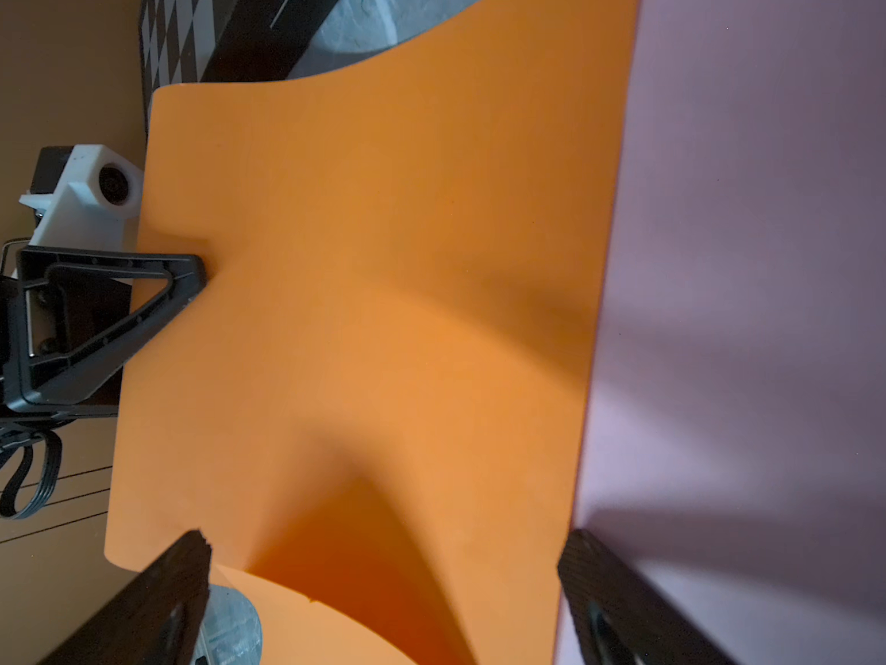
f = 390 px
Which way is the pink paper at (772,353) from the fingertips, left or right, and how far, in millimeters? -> right by 68 millimeters
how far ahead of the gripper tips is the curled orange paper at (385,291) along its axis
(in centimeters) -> 6.8 centimeters
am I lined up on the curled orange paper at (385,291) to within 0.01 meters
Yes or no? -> no
